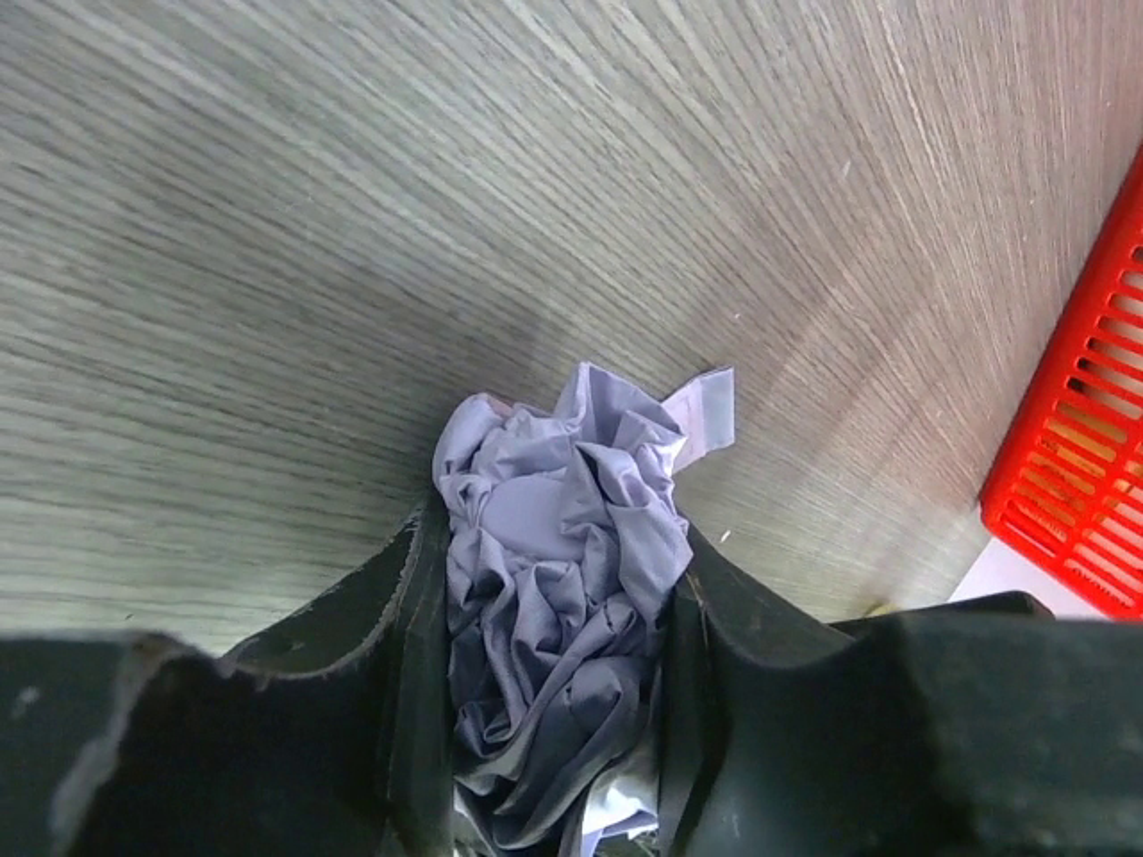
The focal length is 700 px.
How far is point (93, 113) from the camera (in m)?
0.084
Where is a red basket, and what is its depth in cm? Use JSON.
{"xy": [1061, 499], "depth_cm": 46.4}
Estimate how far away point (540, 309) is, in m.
0.146
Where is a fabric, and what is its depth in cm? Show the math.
Location: (568, 552)
Edge pixels: (584, 365), (584, 798)
Size in the image = 798 - 365 = 433 px
Actual size: about 7.4 cm
Distance = focal length * actual size / size in the image = 700 * 7.4 / 433 = 12.0 cm
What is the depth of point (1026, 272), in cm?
34.2
